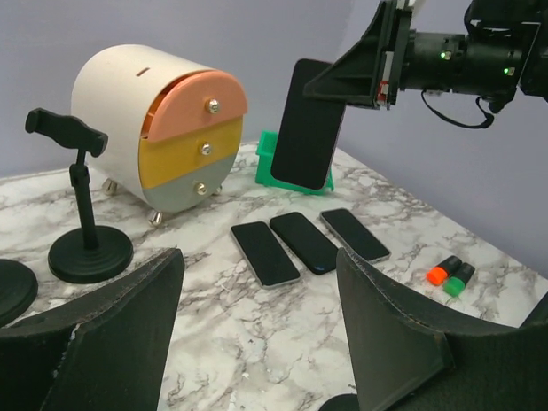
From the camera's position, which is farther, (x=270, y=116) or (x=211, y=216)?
(x=270, y=116)

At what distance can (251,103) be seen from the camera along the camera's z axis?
0.894 m

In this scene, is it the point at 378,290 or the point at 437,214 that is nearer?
the point at 378,290

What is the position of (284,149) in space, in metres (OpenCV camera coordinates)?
(0.012, -0.068, 0.425)

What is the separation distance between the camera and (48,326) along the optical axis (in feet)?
0.225

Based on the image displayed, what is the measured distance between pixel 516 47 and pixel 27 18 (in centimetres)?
65.8

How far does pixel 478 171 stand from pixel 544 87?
1.661 ft

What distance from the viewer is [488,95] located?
34.9 centimetres

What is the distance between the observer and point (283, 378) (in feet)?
1.354

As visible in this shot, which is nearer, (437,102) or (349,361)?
(349,361)

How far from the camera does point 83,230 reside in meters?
0.481

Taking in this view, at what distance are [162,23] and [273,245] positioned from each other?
0.468 metres

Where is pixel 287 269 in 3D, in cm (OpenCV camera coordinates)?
(2.2, 10.3, 55.5)

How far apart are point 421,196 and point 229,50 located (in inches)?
23.02

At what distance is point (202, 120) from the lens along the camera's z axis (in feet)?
1.731

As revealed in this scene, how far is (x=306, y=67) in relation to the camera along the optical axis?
407 millimetres

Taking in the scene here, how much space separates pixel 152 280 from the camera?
110 mm
